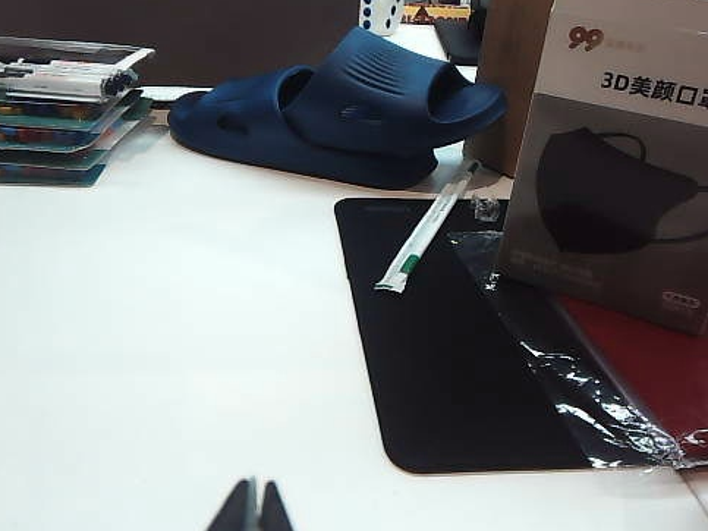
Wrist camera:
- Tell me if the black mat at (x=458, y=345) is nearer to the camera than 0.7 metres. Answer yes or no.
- Yes
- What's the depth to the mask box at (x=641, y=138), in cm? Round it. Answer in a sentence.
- Along the camera's viewing axis, the mask box at (x=641, y=138) is 36 centimetres out.
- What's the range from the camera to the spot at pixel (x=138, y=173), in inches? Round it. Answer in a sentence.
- From where the picture was taken, the spot at pixel (x=138, y=173) is about 23 inches away.
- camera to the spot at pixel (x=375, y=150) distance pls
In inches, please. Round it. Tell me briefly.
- The depth of the spot at pixel (x=375, y=150) is 22 inches.
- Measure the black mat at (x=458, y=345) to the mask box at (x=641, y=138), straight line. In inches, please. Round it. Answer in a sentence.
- The black mat at (x=458, y=345) and the mask box at (x=641, y=138) sit about 6 inches from each other.
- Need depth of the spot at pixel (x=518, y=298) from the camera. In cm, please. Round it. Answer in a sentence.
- Along the camera's viewing axis, the spot at pixel (x=518, y=298) is 43 centimetres out.
